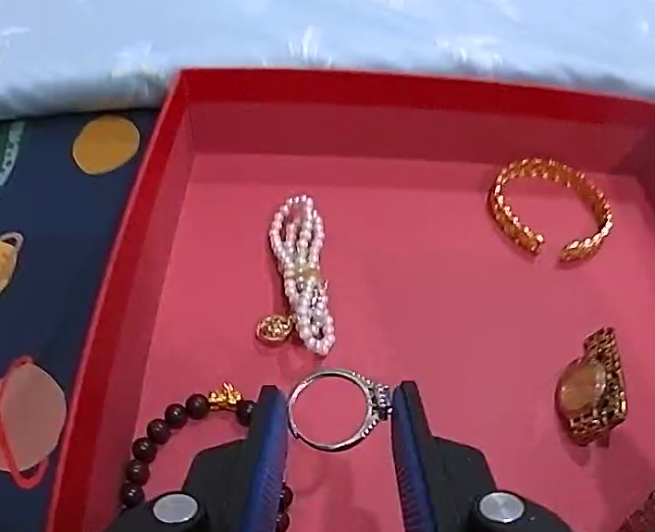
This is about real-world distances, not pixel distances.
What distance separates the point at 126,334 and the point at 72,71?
154 millimetres

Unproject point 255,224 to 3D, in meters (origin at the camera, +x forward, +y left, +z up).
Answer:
(0.238, 0.030, 0.017)

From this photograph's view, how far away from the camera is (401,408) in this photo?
0.359ft

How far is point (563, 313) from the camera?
21.7 centimetres

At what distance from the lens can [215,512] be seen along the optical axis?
0.271ft

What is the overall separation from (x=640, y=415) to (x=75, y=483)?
193mm

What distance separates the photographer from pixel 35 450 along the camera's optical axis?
173 mm

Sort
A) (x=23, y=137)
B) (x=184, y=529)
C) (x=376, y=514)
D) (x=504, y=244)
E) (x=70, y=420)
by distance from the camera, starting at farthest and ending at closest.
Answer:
(x=23, y=137)
(x=504, y=244)
(x=376, y=514)
(x=70, y=420)
(x=184, y=529)

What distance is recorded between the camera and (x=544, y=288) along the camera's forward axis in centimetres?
22.4

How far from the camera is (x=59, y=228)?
23.6 cm

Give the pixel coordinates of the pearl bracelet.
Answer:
(304, 272)

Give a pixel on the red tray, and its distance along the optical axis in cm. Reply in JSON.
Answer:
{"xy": [115, 392], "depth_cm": 16.2}

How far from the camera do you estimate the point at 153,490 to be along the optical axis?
0.545 ft

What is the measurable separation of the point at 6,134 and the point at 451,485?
28.5 centimetres

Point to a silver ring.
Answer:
(337, 411)

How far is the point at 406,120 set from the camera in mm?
249

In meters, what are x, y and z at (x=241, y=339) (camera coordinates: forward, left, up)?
(0.204, 0.031, -0.027)

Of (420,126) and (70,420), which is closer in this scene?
(70,420)

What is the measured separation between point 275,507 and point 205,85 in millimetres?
189

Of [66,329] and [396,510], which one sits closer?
[396,510]
